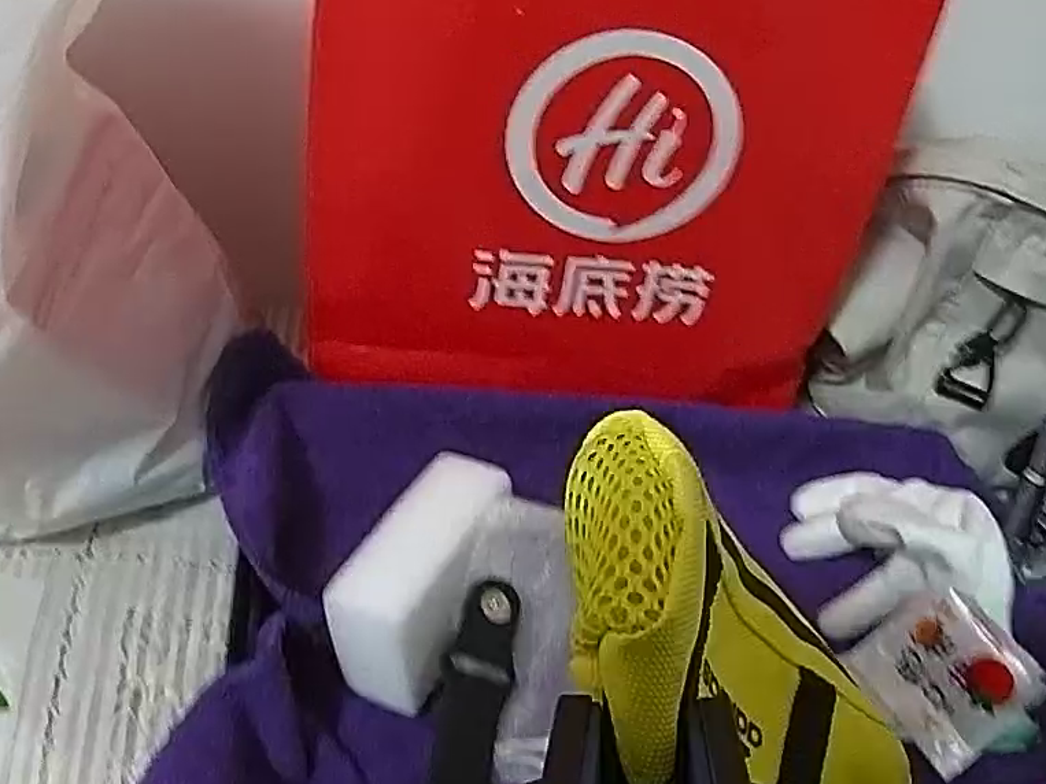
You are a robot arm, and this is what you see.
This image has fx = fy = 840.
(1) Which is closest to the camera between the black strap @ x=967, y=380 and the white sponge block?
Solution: The white sponge block.
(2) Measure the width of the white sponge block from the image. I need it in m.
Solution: 0.038 m.
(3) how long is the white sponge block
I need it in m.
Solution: 0.089 m.
